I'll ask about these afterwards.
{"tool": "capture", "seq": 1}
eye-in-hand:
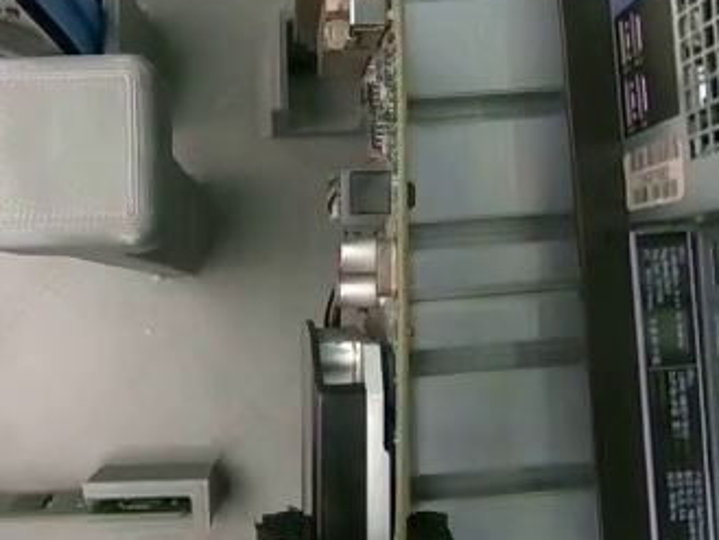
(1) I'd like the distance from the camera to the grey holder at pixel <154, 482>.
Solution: 9.6 in.
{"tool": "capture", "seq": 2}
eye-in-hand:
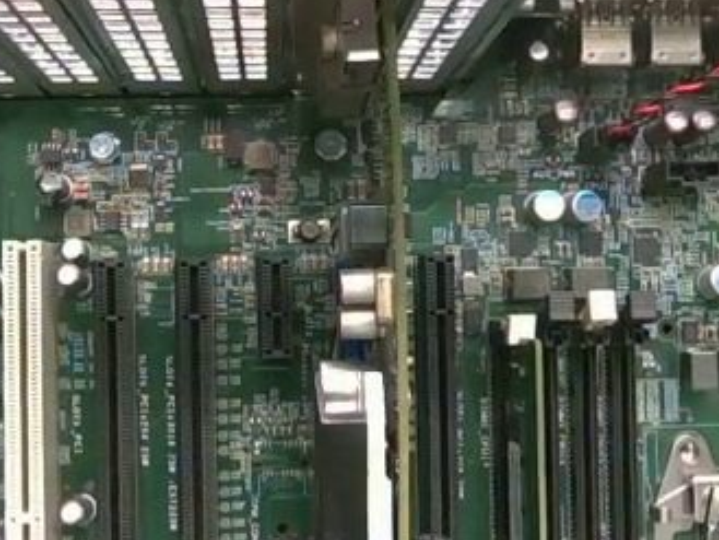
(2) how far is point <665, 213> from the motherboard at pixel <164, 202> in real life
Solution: 5.2 in.
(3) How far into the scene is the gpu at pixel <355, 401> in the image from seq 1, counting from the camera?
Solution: 5.6 in.
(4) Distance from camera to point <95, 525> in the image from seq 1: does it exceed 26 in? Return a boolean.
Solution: False
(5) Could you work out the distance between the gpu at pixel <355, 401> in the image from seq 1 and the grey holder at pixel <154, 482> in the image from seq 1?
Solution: 4.9 in.
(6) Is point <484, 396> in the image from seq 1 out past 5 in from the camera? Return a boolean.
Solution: True
